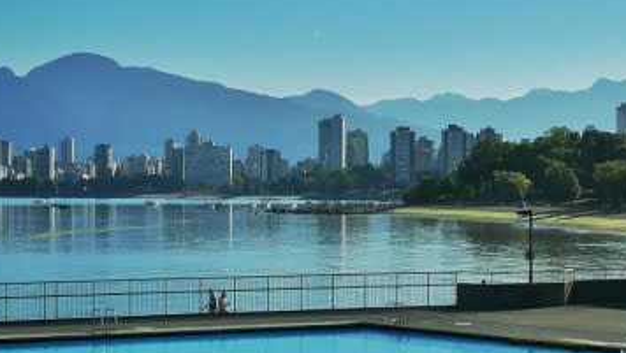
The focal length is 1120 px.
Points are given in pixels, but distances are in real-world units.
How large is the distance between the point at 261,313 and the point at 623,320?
11.9 metres

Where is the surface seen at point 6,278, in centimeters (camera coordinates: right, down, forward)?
(-2119, 714, 7965)

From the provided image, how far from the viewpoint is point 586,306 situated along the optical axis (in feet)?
127

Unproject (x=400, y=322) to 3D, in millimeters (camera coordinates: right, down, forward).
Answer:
(2780, 4669, 35609)

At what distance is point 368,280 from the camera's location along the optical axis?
218 feet

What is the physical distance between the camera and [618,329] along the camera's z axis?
33.0 m

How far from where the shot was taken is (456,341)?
3299cm

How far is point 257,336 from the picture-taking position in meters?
34.4

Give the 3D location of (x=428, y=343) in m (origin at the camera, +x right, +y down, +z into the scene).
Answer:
(3.43, 4.98, 33.12)

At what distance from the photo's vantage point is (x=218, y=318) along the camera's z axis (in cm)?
3610

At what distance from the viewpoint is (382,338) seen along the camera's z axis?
34390 millimetres

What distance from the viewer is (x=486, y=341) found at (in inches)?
1268

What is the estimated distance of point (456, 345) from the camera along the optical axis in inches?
1282
